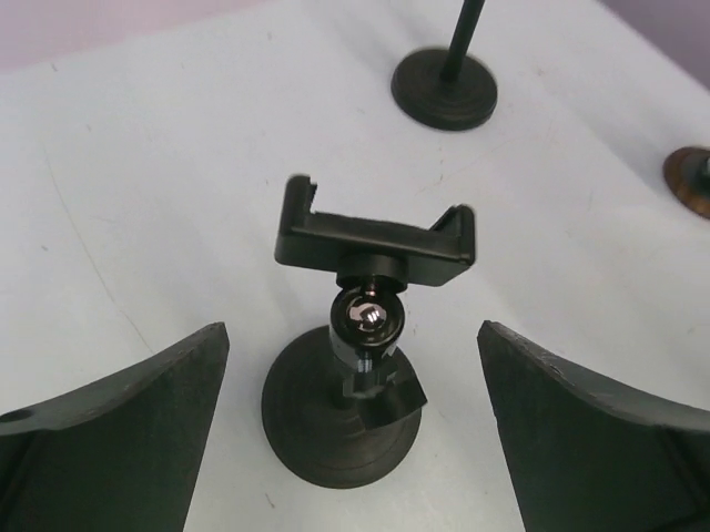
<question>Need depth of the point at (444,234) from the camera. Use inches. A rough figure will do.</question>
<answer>That's 7 in.</answer>
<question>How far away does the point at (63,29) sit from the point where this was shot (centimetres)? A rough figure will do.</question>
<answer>Approximately 42 cm.</answer>
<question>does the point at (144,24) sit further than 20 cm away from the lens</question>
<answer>Yep.</answer>
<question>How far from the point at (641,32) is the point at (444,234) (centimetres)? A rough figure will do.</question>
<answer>That's roughly 64 cm.</answer>
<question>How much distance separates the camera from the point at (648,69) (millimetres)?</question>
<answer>The camera is 510 mm from the point at (648,69).</answer>
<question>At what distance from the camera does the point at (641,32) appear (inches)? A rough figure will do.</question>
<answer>The camera is 23 in from the point at (641,32).</answer>
